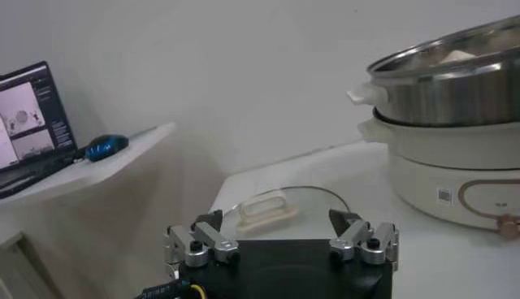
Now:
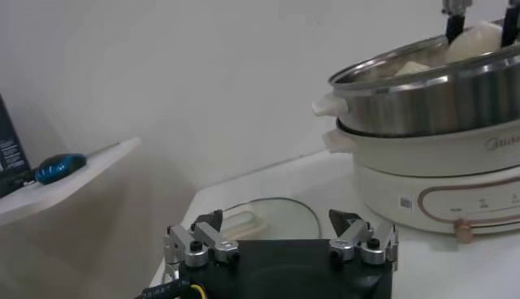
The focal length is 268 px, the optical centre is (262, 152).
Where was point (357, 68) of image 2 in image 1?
[398, 57]
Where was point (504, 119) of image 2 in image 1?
out of view
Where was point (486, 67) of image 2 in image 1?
out of view
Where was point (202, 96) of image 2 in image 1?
[236, 83]
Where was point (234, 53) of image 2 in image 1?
[269, 41]
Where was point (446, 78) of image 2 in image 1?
[498, 66]
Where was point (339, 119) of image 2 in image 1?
[376, 109]
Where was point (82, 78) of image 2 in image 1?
[124, 64]
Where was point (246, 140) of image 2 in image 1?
[277, 129]
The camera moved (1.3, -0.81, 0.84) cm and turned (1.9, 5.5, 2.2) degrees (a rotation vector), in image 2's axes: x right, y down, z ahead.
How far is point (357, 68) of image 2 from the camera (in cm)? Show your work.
Match in image 1: (398, 57)
Lens distortion: small
Without the rotation = (398, 57) rotated by (-1.9, -5.5, -2.2) degrees = (362, 66)
Disparity in x = 362 − 357 = 5 px, too small to triangulate
Depth ≈ 49.2 cm
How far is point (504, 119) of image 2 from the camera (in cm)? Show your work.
Match in image 1: out of view, so can't triangulate
Depth ≈ 26.1 cm
